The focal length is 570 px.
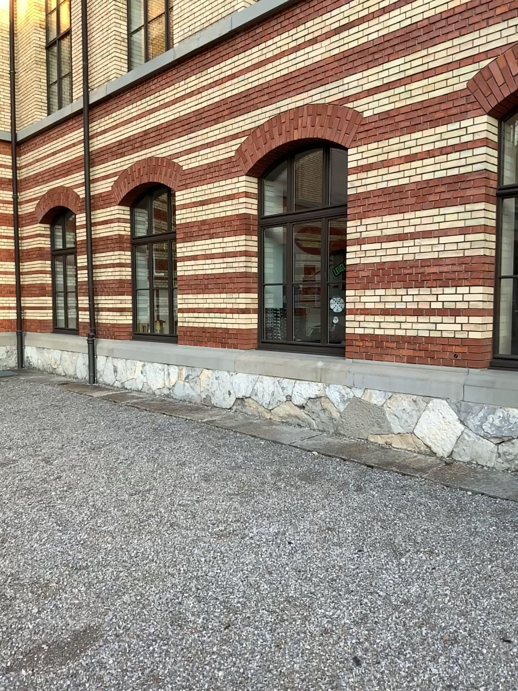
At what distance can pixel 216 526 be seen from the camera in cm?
398

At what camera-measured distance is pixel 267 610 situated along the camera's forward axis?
9.53ft

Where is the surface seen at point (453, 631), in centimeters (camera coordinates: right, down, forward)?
(93, 140, 272)

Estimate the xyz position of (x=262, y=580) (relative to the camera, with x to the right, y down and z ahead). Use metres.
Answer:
(0.02, 1.36, 3.21)

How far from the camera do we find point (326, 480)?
16.2ft

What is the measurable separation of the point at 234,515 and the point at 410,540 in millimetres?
1242

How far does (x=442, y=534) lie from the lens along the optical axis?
12.5 ft

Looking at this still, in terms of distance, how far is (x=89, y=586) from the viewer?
10.4 ft

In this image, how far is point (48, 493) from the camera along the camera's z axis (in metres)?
4.51

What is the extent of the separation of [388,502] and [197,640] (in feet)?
7.19

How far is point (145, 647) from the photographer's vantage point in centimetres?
260

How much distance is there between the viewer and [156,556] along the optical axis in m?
3.53

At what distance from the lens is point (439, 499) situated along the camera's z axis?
447 cm

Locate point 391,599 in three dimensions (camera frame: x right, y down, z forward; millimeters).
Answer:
(700, 1371, 3002)
